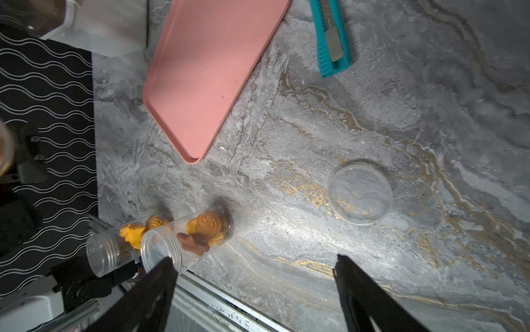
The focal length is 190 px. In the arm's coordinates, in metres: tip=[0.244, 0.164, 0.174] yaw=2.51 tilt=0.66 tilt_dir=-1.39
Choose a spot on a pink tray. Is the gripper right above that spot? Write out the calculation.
Pink tray: pixel (216, 33)
Where the gripper would land: (321, 201)
Error right in the image ≈ -0.168 m
Error up in the image ≈ 0.241 m
Image right, in the arm's axes = (cos(yaw), sin(yaw)) = (cos(2.51), sin(2.51)) = (-0.807, 0.590)
Image up, in the arm's axes = (-sin(yaw), cos(yaw)) = (-0.590, -0.807)
Move = error right × image right + error up × image up = -0.168 × (-0.807, 0.590) + 0.241 × (-0.590, -0.807) = (-0.007, -0.294) m
Target = tip + move = (0.244, 0.164) + (-0.007, -0.294) = (0.237, -0.130) m
Length of the move = √((-0.007)² + (-0.294)²) = 0.294 m
Lined up (within 0.02 m)? 0.294 ≥ 0.02, so no
